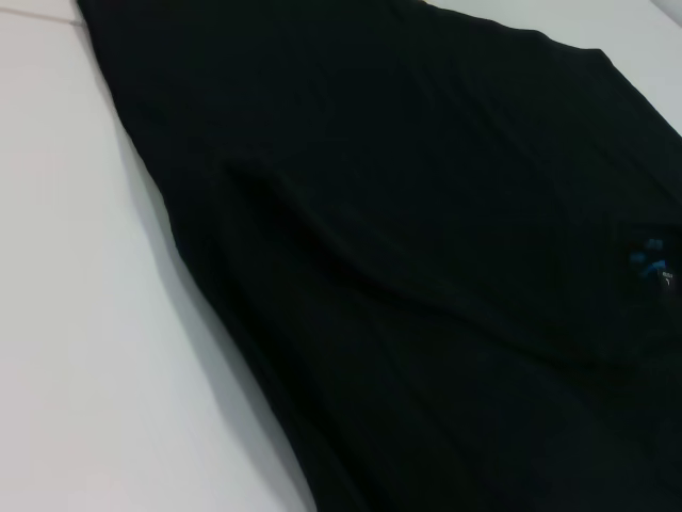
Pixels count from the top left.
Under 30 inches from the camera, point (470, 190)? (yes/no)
yes
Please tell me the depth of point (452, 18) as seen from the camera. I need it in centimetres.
~52.8 centimetres
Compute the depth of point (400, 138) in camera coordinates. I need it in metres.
~0.364 metres
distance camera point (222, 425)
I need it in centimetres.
~19.8 centimetres
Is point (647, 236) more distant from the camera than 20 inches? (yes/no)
no
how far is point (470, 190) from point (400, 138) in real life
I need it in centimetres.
~4.9 centimetres
